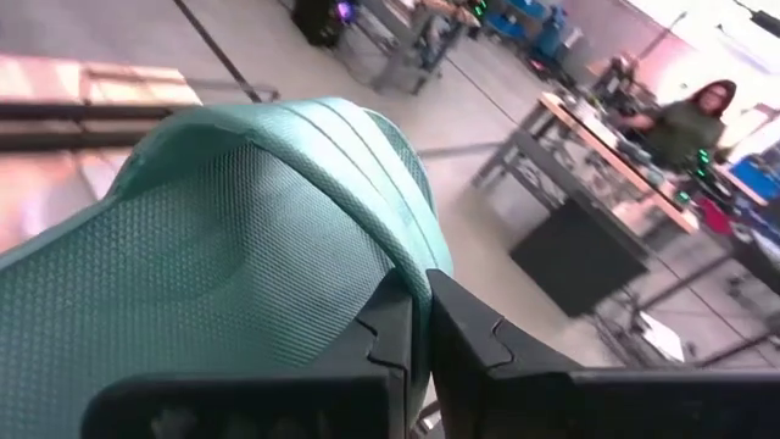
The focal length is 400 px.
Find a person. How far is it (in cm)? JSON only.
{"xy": [695, 122], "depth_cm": 269.9}
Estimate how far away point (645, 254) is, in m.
2.233
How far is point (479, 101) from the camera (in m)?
4.477
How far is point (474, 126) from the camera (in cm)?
388.8
